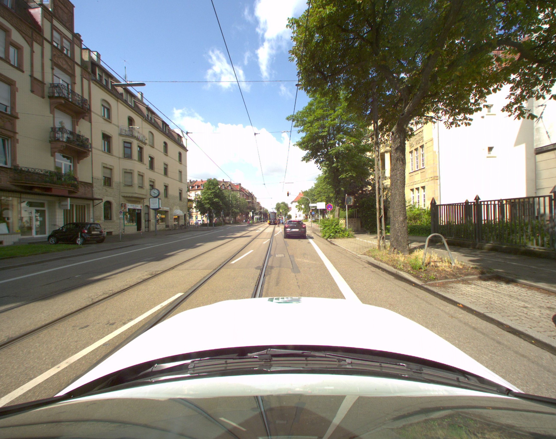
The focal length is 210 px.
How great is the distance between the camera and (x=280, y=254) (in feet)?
29.8

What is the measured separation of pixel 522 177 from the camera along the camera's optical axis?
56.4 ft

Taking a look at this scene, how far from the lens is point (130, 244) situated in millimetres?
15113

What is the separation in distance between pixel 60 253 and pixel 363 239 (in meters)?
17.6

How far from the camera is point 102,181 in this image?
68.8 feet

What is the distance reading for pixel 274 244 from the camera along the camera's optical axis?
1255 centimetres

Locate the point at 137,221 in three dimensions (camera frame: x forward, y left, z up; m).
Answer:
(26.48, 18.41, -0.47)

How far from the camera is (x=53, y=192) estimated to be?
15552mm

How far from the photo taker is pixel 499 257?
6.85 metres

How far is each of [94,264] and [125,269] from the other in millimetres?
2198

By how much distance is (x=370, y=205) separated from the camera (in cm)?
1809

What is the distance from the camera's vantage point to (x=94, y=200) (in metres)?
19.8

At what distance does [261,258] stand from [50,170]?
64.7 feet

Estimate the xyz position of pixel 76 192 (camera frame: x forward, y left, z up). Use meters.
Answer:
(18.00, 17.78, 2.21)

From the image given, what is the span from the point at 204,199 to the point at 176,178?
69.5 ft

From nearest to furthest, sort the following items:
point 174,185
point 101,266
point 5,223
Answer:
point 101,266 → point 5,223 → point 174,185

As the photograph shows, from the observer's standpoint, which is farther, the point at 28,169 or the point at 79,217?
the point at 79,217

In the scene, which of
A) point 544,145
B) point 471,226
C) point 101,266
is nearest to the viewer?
point 101,266

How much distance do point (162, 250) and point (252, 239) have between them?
6.52 meters

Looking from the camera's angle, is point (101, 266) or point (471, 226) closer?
point (101, 266)

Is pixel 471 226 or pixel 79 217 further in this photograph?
pixel 79 217

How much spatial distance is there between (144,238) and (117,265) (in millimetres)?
14723

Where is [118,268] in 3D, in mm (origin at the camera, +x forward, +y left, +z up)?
(7022, 5510, -1664)
